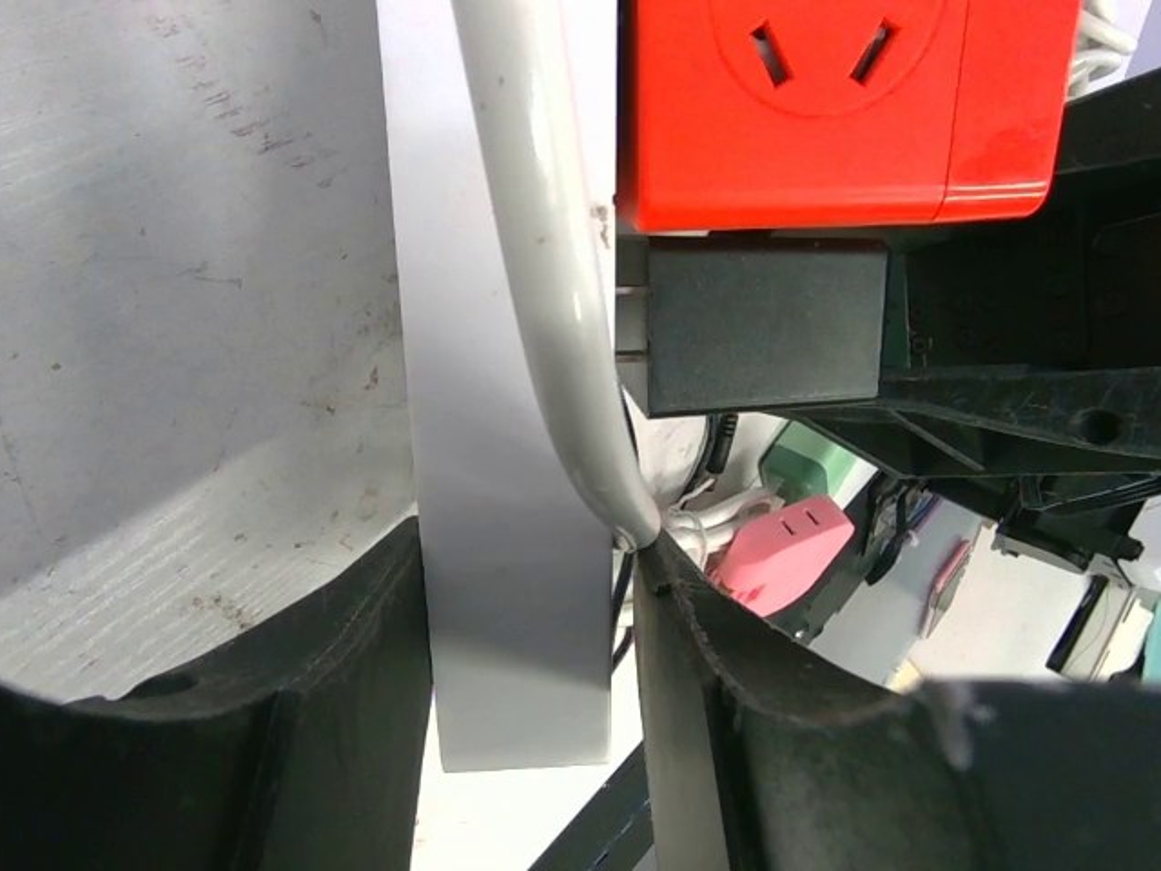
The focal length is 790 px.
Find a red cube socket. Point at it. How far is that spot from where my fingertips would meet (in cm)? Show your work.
Where the fingertips would meet: at (536, 534), depth ~ 14.9 cm
Red cube socket: at (837, 113), depth ~ 10.1 cm
Ahead = object depth - fingertip depth = 10.1 - 14.9 = -4.8 cm
Right of the fingertips ~ 4.1 cm
Down from the fingertips ~ -6.0 cm
Straight-line distance = sqrt(ahead**2 + right**2 + down**2) = sqrt((-4.8)**2 + 4.1**2 + (-6.0)**2) = 8.7 cm
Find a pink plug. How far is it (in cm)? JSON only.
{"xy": [784, 548], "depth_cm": 30.6}
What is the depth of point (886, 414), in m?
0.21
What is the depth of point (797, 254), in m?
0.13
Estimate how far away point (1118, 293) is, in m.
0.19
